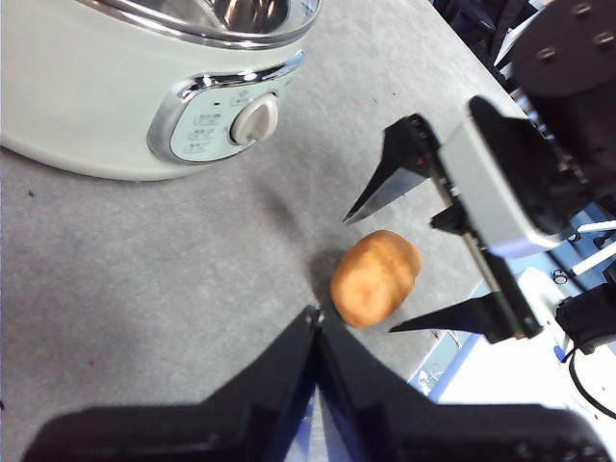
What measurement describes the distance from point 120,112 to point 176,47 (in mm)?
50

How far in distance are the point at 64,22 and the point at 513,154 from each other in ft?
0.71

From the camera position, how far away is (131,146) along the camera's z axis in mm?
260

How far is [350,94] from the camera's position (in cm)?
54.1

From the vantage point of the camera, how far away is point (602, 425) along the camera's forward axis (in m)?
0.49

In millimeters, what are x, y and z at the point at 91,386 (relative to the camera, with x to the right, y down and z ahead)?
(-120, 83, 235)

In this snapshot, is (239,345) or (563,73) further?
(239,345)

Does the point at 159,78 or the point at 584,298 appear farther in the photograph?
the point at 584,298

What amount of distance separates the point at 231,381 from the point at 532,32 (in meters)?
0.20

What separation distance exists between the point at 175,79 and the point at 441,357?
318 mm

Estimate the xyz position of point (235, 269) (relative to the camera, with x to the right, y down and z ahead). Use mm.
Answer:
(-59, 28, 322)

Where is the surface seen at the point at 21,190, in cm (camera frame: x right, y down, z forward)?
(-17.9, -2.5, 26.8)

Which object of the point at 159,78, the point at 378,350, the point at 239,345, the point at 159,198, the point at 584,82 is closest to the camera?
the point at 584,82

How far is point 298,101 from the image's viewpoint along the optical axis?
47.5 cm

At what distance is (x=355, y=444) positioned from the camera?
0.07 metres

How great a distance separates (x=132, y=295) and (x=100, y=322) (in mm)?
25

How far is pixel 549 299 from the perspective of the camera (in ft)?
1.86

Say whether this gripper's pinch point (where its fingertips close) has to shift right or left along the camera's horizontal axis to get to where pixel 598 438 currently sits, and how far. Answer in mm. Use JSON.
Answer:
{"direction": "right", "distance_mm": 34}

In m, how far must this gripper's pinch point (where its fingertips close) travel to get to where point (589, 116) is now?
0.15

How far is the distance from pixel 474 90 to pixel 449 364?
55.0cm

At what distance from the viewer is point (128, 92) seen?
0.23 meters

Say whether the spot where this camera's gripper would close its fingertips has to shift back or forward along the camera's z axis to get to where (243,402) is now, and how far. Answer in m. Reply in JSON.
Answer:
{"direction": "back", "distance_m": 0.056}

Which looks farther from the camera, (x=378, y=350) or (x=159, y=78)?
(x=378, y=350)

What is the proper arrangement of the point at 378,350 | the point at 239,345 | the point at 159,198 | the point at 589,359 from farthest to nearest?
the point at 589,359 → the point at 378,350 → the point at 159,198 → the point at 239,345

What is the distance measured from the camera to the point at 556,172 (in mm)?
211

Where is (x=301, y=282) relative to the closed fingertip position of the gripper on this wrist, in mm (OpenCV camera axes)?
(-11, 14, 218)

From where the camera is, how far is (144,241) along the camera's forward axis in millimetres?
295
